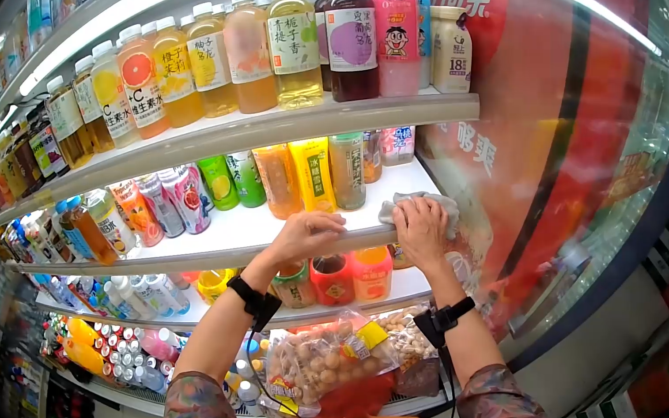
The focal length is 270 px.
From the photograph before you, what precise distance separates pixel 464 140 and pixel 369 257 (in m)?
0.31

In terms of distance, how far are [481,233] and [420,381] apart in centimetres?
45.1

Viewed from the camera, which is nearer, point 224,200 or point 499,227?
point 499,227

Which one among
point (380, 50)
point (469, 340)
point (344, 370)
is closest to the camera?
point (380, 50)

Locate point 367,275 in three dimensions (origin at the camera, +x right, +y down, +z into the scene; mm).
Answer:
(72, 150, 596)

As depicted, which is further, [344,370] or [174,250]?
[344,370]

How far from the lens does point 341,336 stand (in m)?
0.57

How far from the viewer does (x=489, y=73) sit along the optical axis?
0.32m

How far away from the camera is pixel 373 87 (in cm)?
34.8

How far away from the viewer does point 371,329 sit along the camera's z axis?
0.57 m

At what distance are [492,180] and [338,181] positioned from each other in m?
0.35

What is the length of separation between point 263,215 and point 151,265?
0.29m

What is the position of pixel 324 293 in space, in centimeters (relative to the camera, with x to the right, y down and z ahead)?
(-2.5, 20.0, 61.8)

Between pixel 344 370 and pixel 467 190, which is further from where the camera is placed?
pixel 344 370

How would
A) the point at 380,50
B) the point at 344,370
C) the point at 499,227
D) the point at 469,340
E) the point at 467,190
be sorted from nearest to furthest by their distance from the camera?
the point at 380,50 < the point at 469,340 < the point at 499,227 < the point at 467,190 < the point at 344,370

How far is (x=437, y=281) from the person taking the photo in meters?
0.39

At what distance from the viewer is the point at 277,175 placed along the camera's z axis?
46.4cm

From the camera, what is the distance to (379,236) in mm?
499

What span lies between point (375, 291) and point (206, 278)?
41.0 centimetres

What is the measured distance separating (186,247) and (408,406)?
75.0cm

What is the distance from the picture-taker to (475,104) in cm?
33.5

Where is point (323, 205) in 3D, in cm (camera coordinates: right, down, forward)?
(-1.9, -0.6, 49.4)

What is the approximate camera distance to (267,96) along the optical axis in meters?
0.35
